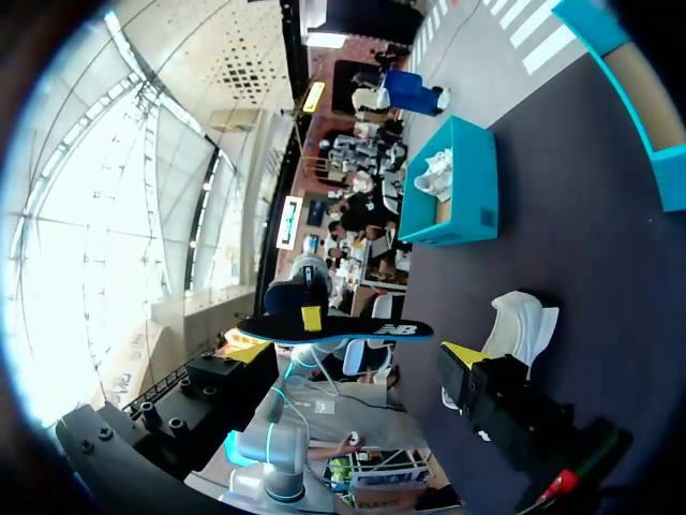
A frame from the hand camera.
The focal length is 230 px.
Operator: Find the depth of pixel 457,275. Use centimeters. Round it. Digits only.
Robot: 62
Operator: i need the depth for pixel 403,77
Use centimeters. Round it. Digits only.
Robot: 219
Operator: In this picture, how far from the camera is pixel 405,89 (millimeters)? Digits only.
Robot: 2244
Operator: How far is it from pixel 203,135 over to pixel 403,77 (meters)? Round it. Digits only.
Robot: 5.11
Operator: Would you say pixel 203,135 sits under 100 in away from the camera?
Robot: No
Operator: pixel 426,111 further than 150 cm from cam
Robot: Yes
